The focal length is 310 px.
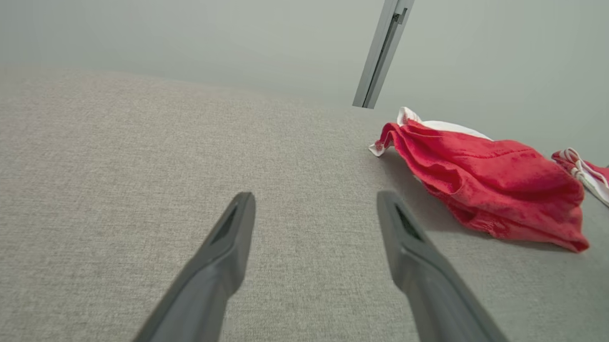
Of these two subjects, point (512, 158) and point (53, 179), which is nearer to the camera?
point (53, 179)

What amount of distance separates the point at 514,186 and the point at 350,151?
16.0 cm

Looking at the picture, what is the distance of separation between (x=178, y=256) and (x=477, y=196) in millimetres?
233

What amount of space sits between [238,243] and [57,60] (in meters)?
0.83

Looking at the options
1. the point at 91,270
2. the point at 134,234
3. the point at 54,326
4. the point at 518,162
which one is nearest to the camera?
the point at 54,326

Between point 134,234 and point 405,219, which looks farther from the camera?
point 134,234

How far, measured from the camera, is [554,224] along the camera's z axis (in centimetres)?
25.5

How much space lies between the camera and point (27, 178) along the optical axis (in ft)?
0.73

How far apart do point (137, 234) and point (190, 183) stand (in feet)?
0.20

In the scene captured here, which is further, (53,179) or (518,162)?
(518,162)

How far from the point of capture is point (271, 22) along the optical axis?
684 millimetres

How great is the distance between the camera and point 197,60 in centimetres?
71.5

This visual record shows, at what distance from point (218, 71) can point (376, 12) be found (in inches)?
15.24

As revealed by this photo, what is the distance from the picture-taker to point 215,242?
8.3 cm

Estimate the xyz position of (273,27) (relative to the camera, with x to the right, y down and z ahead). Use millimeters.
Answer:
(-68, -319, 689)

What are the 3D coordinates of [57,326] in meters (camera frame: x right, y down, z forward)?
(-0.122, 0.077, 0.150)

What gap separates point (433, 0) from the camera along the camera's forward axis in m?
0.70

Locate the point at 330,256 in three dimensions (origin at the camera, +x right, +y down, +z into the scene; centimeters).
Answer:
(1.8, 6.1, 21.5)

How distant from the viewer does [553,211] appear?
0.26 m

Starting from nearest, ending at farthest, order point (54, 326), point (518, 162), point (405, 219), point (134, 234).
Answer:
point (405, 219), point (54, 326), point (134, 234), point (518, 162)

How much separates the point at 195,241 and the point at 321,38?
627 mm

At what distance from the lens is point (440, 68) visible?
0.79 m

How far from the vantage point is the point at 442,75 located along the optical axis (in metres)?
0.80
